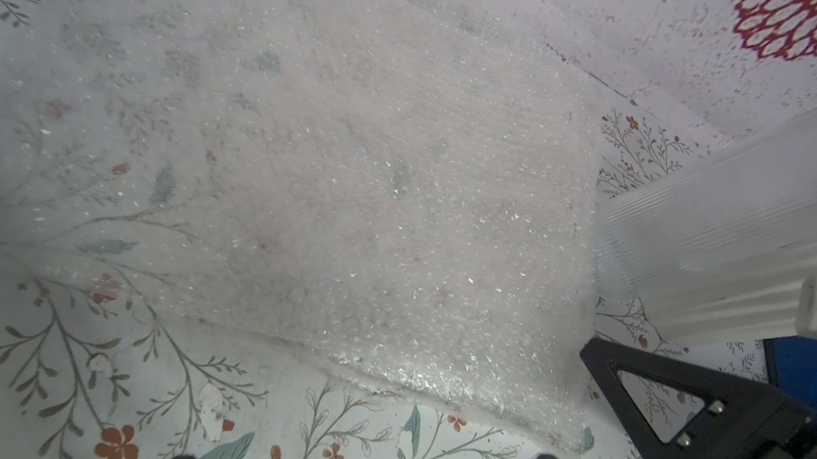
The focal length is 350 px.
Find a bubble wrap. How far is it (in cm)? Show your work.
Location: (311, 150)
Edge pixels: (9, 50), (589, 236)
Size in the image = sqrt((589 - 9)**2 + (236 - 50)**2) = 609 px
Actual size ~ 42.7 cm
Distance from the camera = focal length * actual size / size in the image = 350 * 42.7 / 609 = 24.5 cm
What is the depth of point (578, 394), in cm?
25.7
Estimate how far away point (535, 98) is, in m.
0.336
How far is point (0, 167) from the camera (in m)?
0.184
